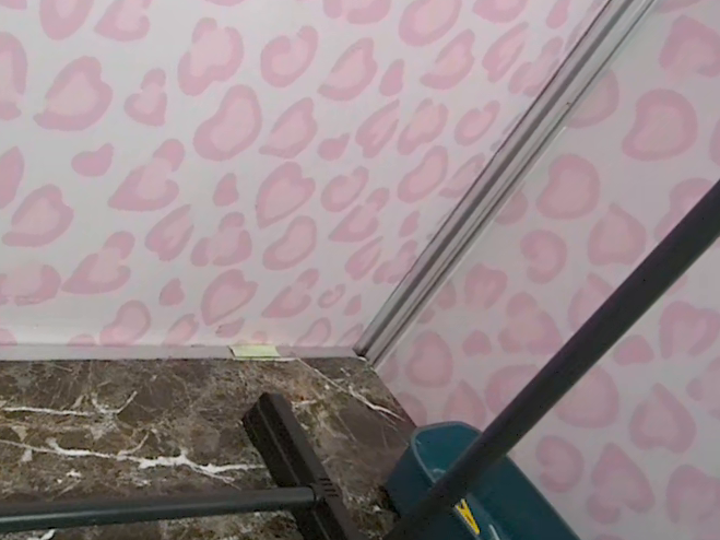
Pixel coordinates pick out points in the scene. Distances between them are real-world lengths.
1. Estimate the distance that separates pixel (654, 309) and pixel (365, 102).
14.7 in
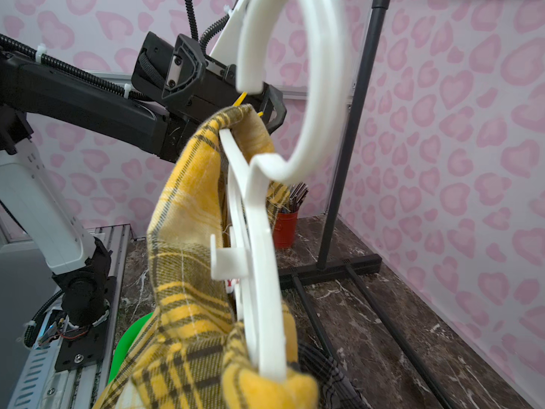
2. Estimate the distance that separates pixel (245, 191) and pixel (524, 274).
25.6 in
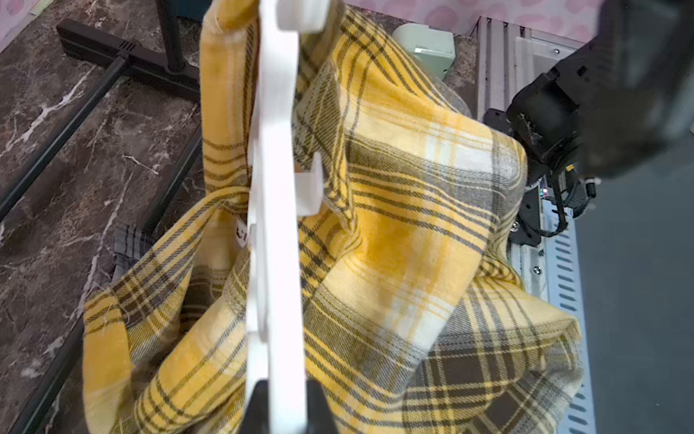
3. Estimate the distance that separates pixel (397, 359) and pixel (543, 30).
29.1 in
